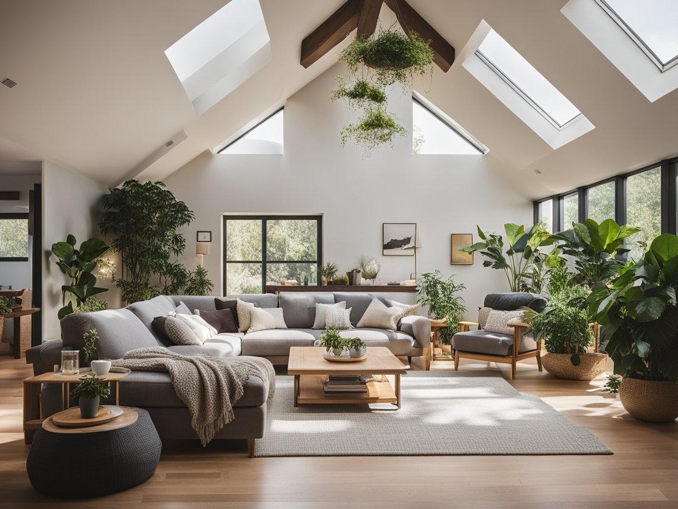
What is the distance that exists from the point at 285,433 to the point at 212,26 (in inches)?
188

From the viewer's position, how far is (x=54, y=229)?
703cm

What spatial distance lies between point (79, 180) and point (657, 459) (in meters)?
7.58

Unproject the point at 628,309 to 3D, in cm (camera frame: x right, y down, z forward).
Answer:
(210, 40, 389)

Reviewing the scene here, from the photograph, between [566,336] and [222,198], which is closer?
[566,336]

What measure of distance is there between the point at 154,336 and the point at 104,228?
13.0 ft

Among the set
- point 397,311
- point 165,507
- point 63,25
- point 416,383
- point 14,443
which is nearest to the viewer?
point 165,507

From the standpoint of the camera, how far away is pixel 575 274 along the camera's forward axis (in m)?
6.43

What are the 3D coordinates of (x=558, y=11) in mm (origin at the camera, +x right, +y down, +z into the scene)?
(2122, -2343, 5186)

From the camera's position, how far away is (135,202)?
27.2 feet

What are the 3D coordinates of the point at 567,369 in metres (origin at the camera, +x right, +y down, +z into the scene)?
(2.38, 1.20, 5.60)

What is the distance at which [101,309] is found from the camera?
7.45 metres

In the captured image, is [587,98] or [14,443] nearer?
[14,443]

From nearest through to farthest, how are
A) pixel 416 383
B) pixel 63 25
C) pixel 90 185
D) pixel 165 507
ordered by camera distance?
pixel 165 507
pixel 63 25
pixel 416 383
pixel 90 185

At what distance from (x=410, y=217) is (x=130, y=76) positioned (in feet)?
17.3

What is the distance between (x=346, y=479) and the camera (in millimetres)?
3097

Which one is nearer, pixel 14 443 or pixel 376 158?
pixel 14 443

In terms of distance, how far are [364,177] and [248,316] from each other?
3944 mm

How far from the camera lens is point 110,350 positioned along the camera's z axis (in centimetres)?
396

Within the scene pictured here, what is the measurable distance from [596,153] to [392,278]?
12.7 ft

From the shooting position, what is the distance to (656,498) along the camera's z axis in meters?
2.82

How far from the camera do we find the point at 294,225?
31.6ft

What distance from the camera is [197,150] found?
8943 mm
